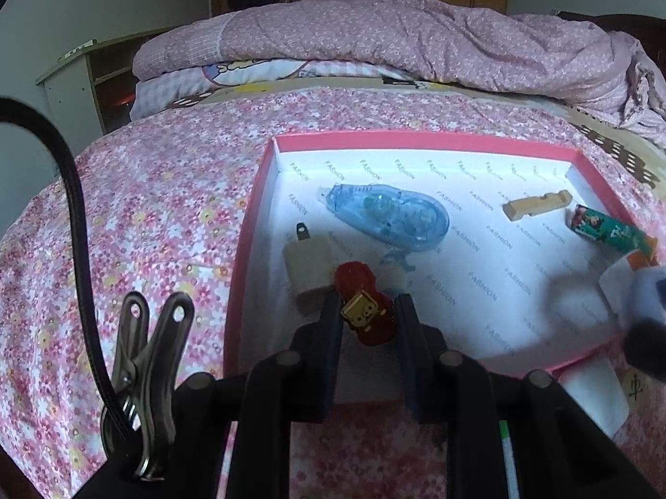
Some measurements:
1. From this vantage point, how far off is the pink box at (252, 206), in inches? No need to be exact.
Approx. 6 in
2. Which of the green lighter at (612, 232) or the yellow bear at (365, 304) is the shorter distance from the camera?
The yellow bear
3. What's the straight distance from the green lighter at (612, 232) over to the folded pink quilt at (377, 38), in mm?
Approx. 611 mm
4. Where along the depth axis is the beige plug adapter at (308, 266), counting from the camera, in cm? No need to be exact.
Approx. 14 cm
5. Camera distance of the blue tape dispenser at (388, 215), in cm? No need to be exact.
Approx. 18 cm
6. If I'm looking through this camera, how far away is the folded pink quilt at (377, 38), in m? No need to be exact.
Approx. 0.57 m
